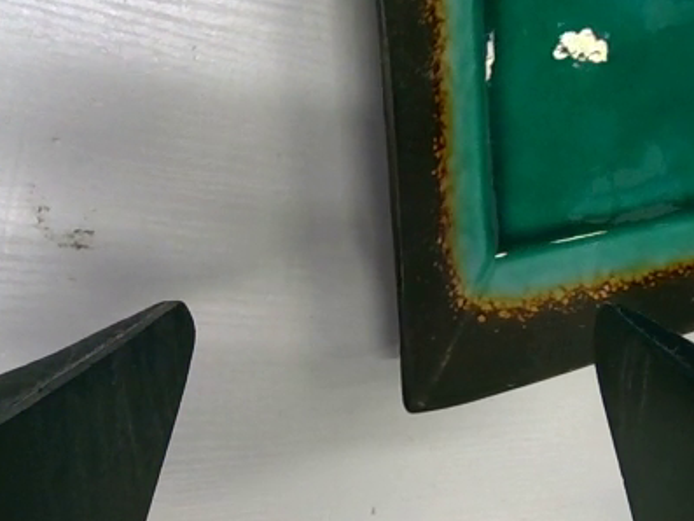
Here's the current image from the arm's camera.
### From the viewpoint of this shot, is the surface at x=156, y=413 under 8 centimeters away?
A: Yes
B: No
B: No

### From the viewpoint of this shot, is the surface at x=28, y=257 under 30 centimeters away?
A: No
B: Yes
B: Yes

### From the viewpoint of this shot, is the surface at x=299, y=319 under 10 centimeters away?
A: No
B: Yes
A: No

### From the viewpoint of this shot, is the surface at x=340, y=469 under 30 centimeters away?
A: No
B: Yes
B: Yes

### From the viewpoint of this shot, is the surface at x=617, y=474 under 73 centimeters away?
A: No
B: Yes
B: Yes

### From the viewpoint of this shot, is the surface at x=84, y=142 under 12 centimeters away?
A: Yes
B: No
B: No

